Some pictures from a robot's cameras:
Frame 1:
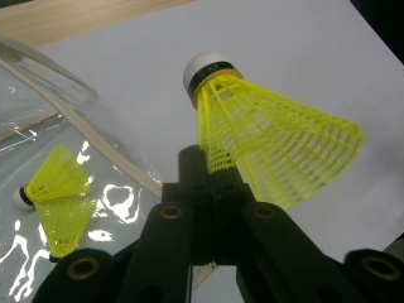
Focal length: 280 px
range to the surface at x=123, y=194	34cm
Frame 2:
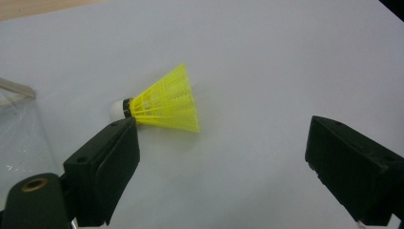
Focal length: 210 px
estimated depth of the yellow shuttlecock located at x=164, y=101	18cm
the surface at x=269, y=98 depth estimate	25cm
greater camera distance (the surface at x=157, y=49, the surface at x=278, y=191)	the surface at x=157, y=49
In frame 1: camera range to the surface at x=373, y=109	51cm
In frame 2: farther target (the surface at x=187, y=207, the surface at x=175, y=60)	the surface at x=175, y=60
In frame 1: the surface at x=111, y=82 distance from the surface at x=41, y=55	14cm
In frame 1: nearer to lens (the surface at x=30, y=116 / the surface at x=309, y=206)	the surface at x=30, y=116
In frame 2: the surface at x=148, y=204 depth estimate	18cm
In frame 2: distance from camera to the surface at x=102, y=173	7cm
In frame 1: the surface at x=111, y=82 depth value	38cm
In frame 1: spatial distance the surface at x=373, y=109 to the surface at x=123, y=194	46cm
